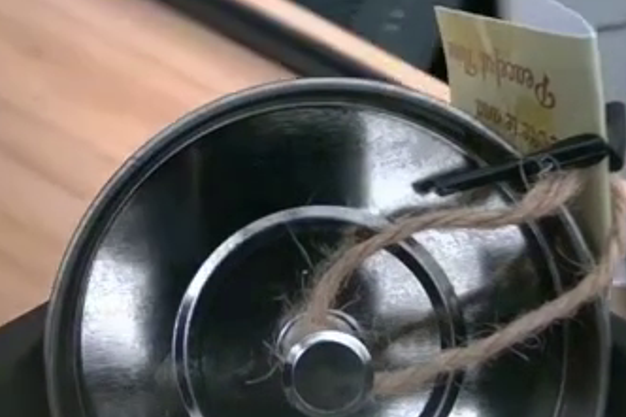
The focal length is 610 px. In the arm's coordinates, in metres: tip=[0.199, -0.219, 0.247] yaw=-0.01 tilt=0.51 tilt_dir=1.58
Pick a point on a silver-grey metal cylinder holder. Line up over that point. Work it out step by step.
Silver-grey metal cylinder holder: pixel (313, 342)
Going straight down, the gripper lands at: (304, 313)
Offset right in the image ≈ -0.002 m
Offset up in the image ≈ -0.003 m
Image right, in the arm's axes = (cos(yaw), sin(yaw)) = (cos(-0.01), sin(-0.01)) = (1.000, -0.010)
Image up, in the arm's axes = (-sin(yaw), cos(yaw)) = (0.010, 1.000)
Move = offset right × image right + offset up × image up = -0.002 × (1.000, -0.010) + (-0.003) × (0.010, 1.000) = (-0.002, -0.003) m
Target = tip + move = (0.199, -0.219) + (-0.002, -0.003) = (0.197, -0.222) m
Length of the move = √((-0.002)² + (-0.003)²) = 0.004 m
Already lined up (within 0.02 m)? 0.004 < 0.02, so yes
